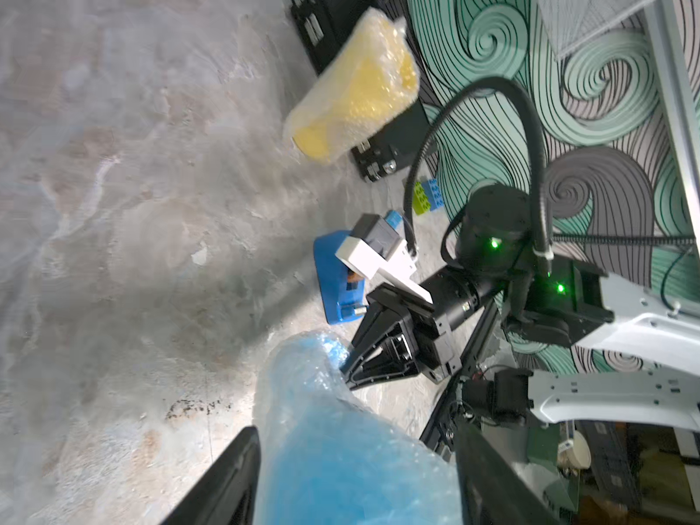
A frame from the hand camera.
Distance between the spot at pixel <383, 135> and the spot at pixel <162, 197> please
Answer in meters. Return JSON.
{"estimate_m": 0.324}

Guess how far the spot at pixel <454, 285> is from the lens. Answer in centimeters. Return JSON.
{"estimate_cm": 28.9}

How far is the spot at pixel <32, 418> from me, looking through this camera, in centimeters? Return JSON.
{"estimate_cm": 21.8}

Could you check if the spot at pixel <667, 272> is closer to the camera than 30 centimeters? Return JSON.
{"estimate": false}

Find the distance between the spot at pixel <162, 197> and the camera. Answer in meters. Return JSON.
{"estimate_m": 0.303}

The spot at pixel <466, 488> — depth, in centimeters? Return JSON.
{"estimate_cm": 8.6}

